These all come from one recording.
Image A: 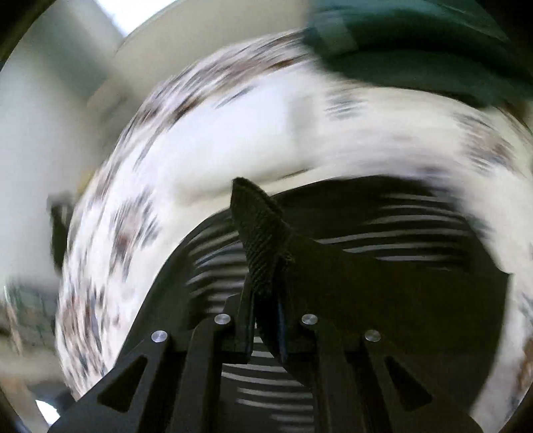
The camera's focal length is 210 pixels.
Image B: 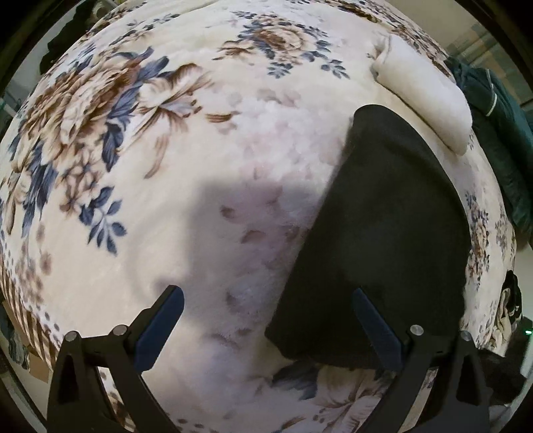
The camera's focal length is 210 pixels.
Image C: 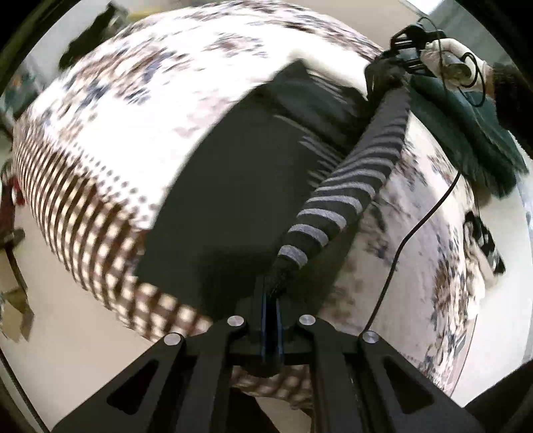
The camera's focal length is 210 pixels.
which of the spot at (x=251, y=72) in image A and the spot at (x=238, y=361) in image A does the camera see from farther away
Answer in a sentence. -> Between the spot at (x=251, y=72) in image A and the spot at (x=238, y=361) in image A, the more distant from the lens is the spot at (x=251, y=72) in image A.
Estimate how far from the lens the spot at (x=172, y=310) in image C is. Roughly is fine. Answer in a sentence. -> The spot at (x=172, y=310) in image C is at a depth of 21 cm.
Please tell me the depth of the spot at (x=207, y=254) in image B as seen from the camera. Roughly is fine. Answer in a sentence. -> The distance between the camera and the spot at (x=207, y=254) in image B comes out to 16 cm.
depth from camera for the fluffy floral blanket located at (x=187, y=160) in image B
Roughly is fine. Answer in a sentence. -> The fluffy floral blanket located at (x=187, y=160) in image B lies at roughly 16 cm from the camera.
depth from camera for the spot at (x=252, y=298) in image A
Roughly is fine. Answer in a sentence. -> Relative to the camera, the spot at (x=252, y=298) in image A sits at a depth of 9 cm.
